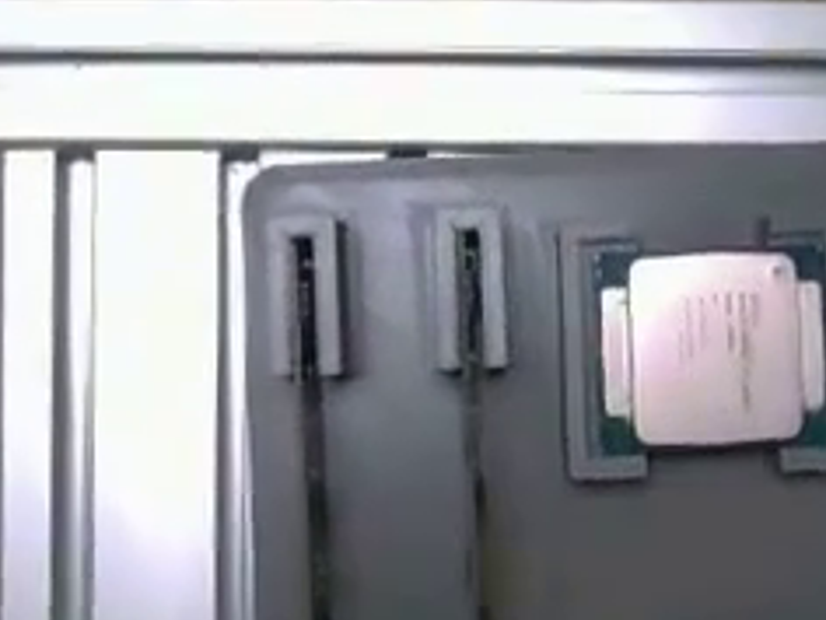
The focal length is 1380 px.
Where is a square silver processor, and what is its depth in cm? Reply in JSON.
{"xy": [712, 345], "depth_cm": 30.4}
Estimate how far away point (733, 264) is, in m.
0.30
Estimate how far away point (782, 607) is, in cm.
31.7
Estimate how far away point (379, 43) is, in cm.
32.8
